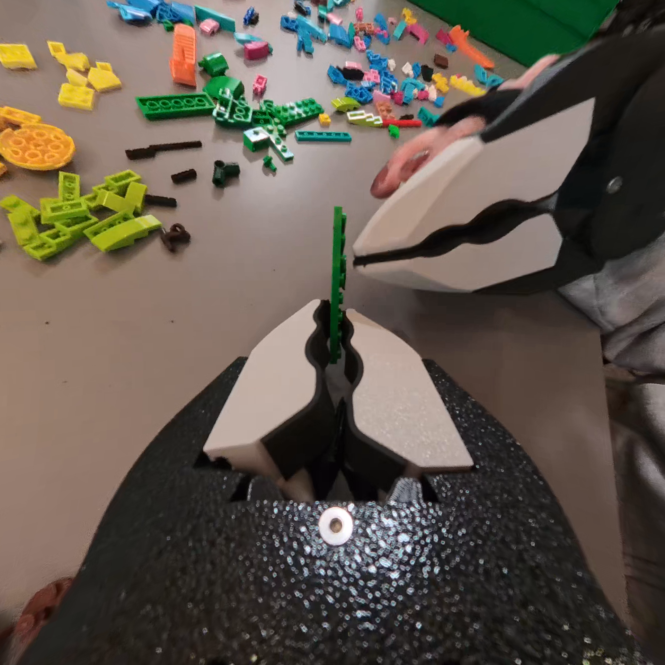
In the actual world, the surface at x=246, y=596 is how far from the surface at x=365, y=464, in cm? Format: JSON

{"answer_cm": 3.7}

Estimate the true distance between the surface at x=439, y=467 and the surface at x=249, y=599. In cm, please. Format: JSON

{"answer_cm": 4.3}

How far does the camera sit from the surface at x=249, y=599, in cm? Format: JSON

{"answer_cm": 4.1}

